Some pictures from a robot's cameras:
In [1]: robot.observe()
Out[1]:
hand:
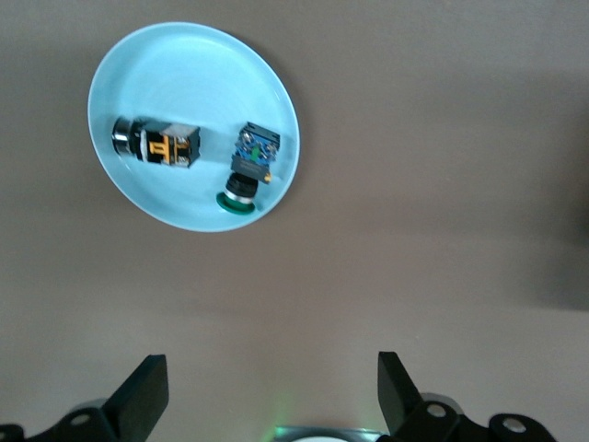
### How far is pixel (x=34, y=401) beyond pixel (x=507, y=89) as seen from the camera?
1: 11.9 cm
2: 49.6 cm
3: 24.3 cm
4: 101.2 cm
3

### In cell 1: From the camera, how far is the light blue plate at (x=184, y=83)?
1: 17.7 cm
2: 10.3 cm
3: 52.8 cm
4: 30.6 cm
4

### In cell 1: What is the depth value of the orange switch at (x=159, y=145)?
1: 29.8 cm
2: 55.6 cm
1

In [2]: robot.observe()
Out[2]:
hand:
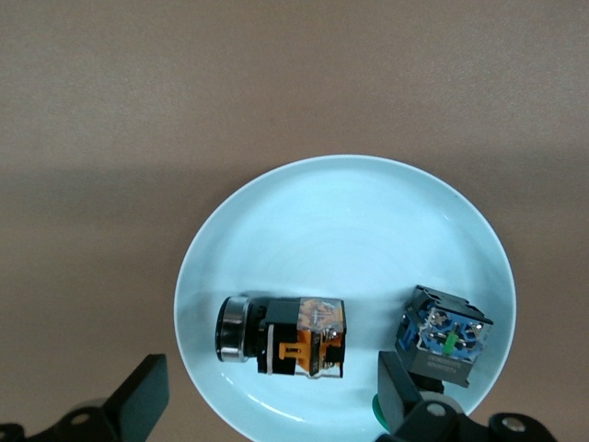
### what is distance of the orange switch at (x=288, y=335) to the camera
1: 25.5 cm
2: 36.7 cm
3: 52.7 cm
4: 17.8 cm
4

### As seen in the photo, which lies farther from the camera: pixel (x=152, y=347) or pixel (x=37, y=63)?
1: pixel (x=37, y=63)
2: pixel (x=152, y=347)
2

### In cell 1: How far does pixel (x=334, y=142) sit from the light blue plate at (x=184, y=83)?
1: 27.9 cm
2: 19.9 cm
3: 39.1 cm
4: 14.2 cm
4

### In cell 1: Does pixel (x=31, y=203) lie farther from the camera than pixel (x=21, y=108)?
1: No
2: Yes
2

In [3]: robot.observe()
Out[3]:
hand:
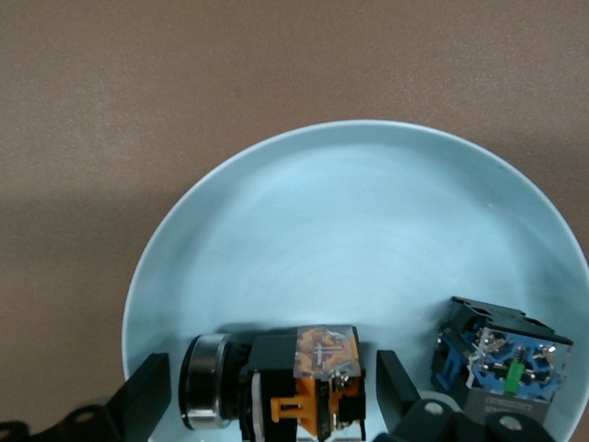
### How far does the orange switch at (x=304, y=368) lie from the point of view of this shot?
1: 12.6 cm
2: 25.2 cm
1

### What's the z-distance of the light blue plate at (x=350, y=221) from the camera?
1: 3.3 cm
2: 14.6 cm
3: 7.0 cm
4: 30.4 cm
2

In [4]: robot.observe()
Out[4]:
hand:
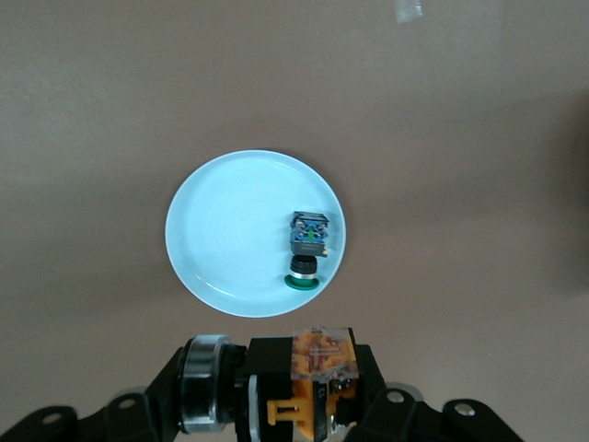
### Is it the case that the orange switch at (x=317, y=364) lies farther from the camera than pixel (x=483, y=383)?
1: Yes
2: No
2

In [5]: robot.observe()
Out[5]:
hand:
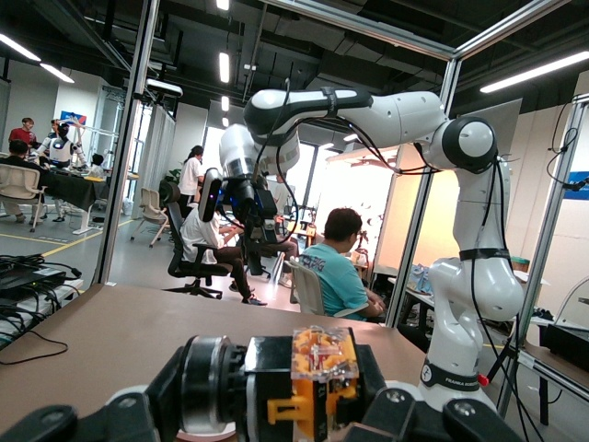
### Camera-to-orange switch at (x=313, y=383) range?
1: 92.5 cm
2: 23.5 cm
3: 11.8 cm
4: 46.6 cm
3

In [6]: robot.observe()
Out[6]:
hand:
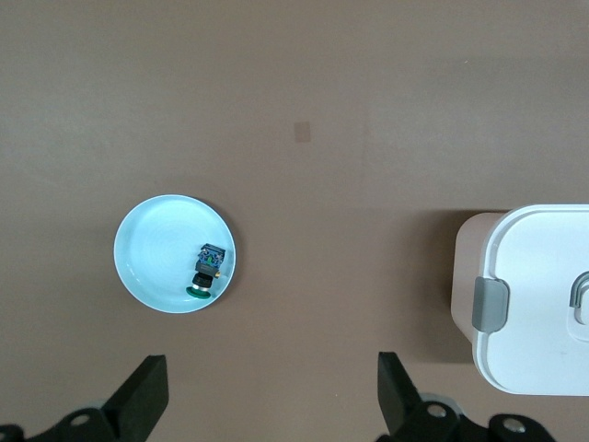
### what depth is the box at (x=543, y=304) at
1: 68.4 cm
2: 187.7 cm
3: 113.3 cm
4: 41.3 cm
4

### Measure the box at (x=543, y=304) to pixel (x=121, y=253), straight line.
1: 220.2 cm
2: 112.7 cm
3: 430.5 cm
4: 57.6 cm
4

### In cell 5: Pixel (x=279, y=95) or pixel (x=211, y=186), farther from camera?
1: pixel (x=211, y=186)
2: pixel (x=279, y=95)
1

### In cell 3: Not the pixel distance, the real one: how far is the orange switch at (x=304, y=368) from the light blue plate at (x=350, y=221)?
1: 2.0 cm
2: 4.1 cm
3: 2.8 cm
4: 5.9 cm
4

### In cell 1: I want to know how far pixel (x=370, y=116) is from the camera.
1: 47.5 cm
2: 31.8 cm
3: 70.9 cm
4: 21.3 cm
2

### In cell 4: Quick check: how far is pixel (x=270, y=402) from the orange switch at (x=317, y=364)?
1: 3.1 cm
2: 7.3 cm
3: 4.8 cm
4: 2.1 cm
4

